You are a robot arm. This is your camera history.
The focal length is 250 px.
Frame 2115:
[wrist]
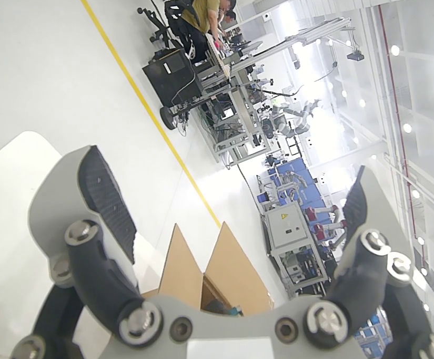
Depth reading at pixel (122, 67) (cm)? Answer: 215 cm
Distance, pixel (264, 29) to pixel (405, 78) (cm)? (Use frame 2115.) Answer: 345 cm
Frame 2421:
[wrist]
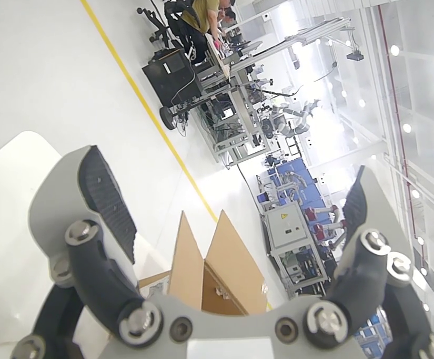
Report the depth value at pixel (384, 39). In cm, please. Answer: 438 cm
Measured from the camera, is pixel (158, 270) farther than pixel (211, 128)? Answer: no
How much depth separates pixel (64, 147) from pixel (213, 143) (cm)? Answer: 295 cm
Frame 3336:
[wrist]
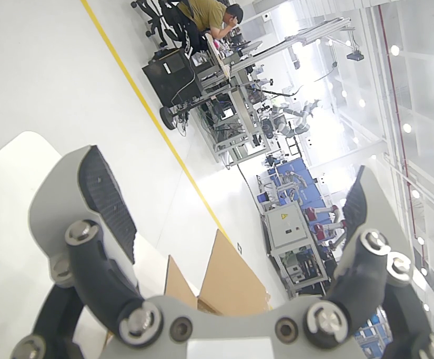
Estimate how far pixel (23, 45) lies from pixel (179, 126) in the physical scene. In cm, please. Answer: 188 cm
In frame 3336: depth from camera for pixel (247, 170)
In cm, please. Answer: 594 cm
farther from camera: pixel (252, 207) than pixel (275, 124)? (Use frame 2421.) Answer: yes
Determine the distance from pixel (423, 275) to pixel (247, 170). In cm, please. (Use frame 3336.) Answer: 589 cm
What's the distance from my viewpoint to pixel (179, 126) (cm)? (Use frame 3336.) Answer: 310 cm
